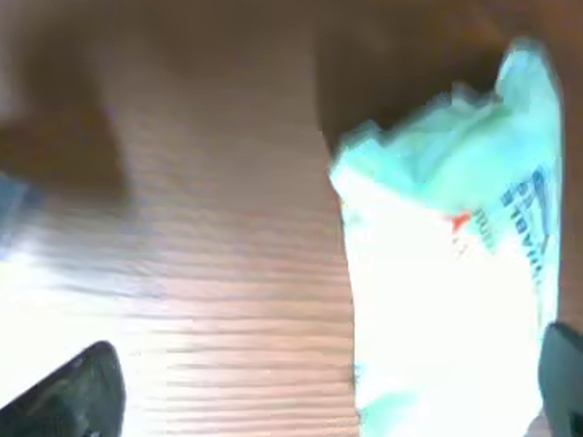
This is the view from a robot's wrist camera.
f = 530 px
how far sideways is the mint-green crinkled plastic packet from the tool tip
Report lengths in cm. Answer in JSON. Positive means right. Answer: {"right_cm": 3.0}
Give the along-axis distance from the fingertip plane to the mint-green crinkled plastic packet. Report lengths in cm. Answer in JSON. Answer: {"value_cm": 4.2}
